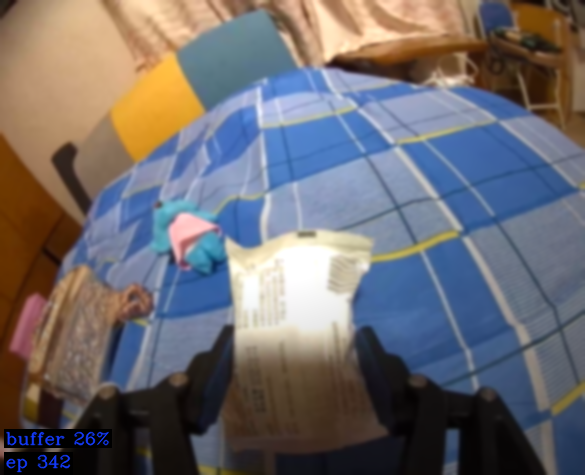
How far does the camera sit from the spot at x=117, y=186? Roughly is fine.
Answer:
About 70 cm.
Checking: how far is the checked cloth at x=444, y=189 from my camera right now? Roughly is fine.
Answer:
Roughly 21 cm from the viewpoint.
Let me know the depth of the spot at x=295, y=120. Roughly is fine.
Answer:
Maybe 41 cm.
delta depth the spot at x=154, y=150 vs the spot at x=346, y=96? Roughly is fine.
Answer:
Around 36 cm deeper.
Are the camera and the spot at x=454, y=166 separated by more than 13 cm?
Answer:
yes
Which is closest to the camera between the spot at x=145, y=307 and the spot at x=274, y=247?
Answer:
That would be the spot at x=274, y=247.
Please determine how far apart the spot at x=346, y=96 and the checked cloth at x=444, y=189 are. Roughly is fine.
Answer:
They're about 33 cm apart.
